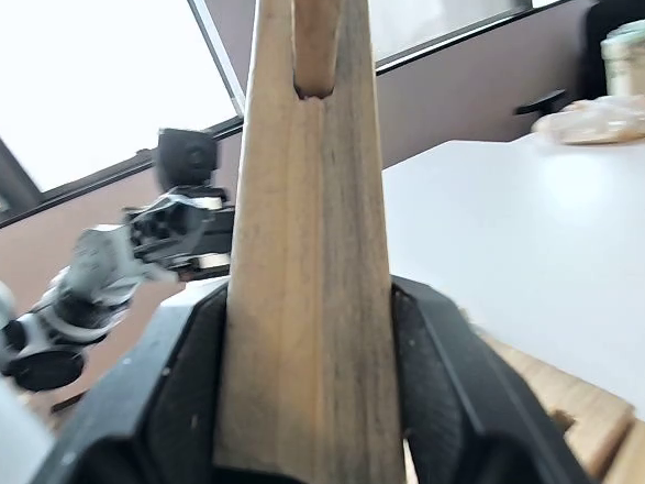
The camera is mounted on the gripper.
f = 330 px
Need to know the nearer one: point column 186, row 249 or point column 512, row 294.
point column 186, row 249
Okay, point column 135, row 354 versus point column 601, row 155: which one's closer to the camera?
point column 135, row 354
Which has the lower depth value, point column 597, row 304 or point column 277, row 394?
point column 277, row 394
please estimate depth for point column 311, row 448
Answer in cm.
6.8
